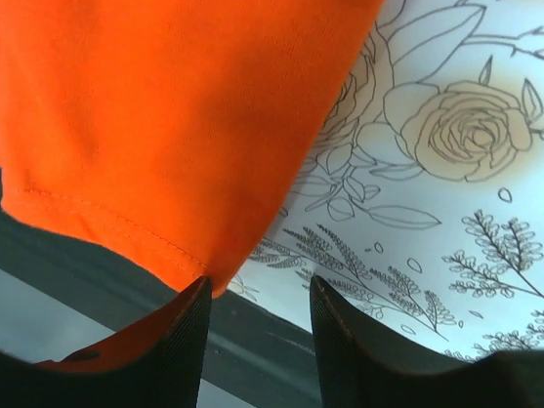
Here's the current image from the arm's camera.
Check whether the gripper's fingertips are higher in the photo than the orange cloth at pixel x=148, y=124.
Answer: no
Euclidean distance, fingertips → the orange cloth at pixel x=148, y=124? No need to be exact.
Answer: 3 inches
